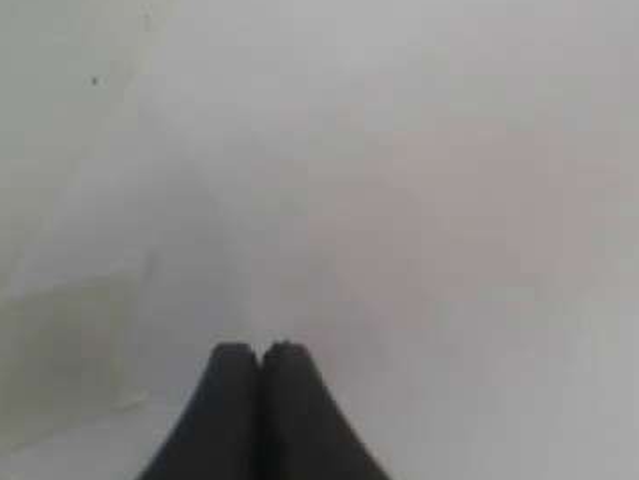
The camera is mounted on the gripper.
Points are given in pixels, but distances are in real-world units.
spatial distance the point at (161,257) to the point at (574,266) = 8 cm
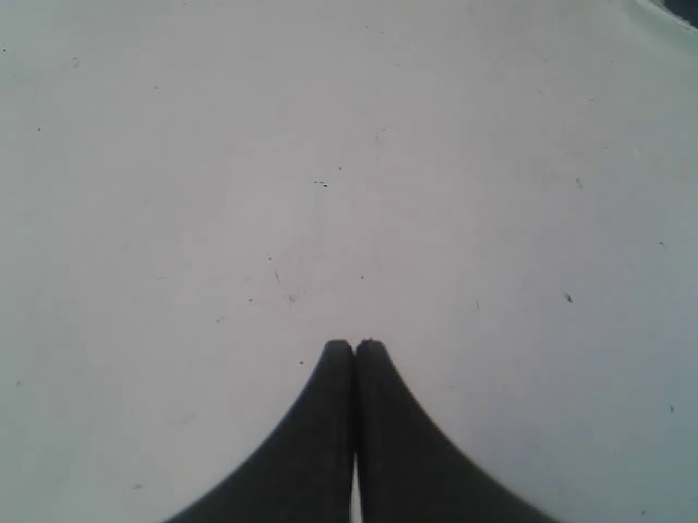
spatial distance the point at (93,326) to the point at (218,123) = 15 cm
